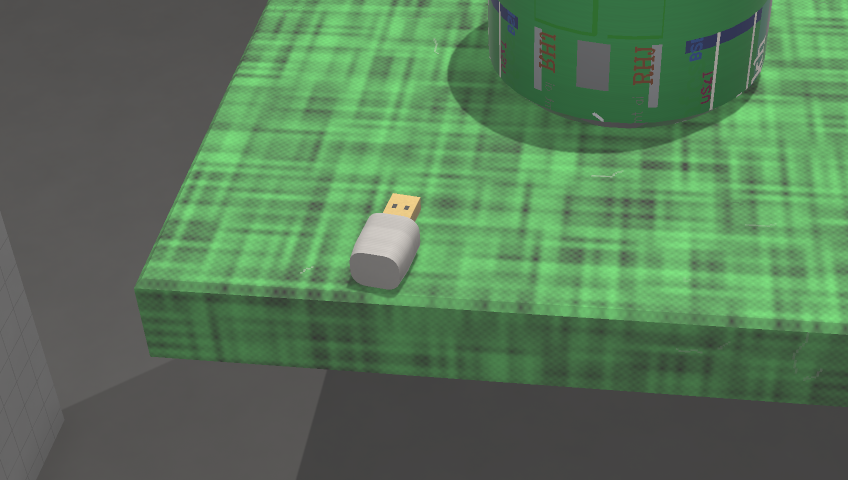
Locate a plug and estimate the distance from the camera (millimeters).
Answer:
(387, 244), 358 millimeters

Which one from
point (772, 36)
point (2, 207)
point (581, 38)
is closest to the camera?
point (581, 38)

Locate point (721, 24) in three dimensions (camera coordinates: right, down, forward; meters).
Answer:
(0.086, -0.062, 0.393)

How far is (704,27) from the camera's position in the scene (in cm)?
39.0

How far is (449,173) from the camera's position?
1.319 ft

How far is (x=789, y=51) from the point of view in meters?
0.446

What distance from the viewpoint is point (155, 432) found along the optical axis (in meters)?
1.201

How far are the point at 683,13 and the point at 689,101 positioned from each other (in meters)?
0.031

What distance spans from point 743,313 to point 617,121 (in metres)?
0.083

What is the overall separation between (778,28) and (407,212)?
16.3 centimetres

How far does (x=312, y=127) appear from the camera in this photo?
0.424m

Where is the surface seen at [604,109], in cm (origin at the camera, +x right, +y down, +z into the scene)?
(5.4, -3.9, 40.6)

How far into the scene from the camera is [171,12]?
5.836 feet

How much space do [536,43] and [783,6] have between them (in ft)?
0.370

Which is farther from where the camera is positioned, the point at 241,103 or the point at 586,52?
the point at 241,103

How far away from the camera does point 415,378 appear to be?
1238mm

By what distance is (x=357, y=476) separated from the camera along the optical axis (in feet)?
3.777
